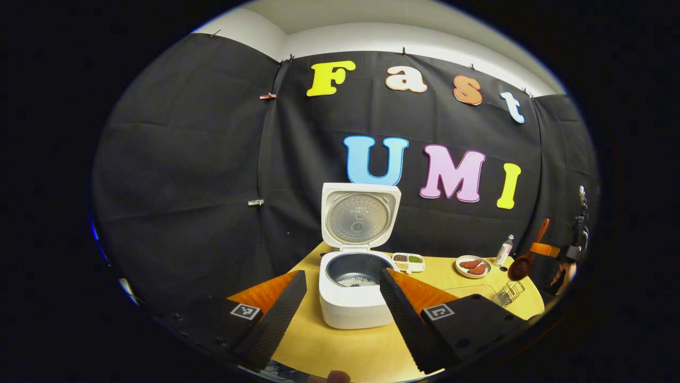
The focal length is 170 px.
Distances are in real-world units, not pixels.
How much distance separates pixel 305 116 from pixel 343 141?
0.284m

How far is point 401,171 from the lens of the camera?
78.9 centimetres

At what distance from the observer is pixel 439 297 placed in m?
0.078

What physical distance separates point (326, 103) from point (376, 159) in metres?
0.447

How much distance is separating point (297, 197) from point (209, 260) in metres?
0.653

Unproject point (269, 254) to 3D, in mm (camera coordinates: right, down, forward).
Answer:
(-477, 440, 989)

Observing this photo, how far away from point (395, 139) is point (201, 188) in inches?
38.37

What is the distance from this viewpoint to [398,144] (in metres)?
0.771

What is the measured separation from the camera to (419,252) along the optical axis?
811 millimetres

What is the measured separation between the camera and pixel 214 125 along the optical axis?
58.5cm

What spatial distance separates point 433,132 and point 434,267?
0.741m

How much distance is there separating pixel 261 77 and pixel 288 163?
69.4cm

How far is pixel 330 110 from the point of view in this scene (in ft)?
2.665

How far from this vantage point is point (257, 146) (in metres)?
0.872

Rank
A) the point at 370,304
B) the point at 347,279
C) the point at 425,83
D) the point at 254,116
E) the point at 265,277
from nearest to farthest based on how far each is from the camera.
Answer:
the point at 370,304 → the point at 347,279 → the point at 425,83 → the point at 254,116 → the point at 265,277

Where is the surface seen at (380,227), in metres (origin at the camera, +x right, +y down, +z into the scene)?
(0.126, 0.118, 0.532)

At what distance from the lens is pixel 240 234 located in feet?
2.654

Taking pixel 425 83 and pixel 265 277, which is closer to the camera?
pixel 425 83

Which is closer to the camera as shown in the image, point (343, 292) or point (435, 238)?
point (343, 292)

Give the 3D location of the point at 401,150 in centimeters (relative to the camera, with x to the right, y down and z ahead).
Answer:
(29.6, -24.9, 77.4)

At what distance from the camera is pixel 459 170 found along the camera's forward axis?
0.688 meters

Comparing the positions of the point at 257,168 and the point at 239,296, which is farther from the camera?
the point at 257,168

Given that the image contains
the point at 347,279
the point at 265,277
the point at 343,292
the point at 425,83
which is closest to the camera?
the point at 343,292
